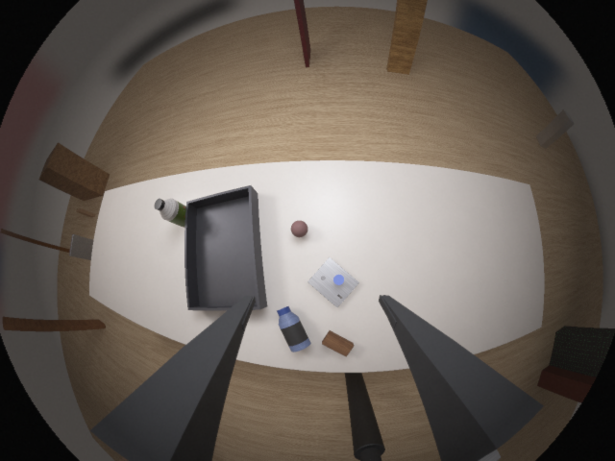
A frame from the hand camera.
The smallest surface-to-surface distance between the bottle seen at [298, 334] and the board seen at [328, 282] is 7 cm.
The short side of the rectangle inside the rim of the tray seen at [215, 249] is 19 cm.
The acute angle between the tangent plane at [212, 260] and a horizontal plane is 0°.
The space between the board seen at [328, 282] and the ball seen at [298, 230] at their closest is 7 cm.
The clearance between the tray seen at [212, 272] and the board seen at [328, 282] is 10 cm.
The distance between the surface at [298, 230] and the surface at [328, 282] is 13 cm.
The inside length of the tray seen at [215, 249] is 28 cm.
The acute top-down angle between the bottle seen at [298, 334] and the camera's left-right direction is 65°.
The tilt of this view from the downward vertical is 15°.
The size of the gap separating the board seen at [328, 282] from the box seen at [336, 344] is 6 cm.
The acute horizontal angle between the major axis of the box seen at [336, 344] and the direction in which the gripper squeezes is 31°.
